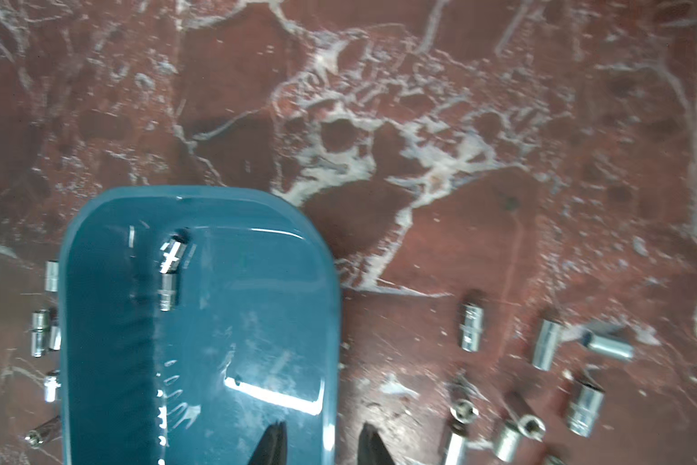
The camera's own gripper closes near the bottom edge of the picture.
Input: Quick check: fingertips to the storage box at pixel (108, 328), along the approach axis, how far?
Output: 0.099m.
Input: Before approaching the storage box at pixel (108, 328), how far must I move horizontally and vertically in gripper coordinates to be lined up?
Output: Left: 0.141m and down: 0.037m.
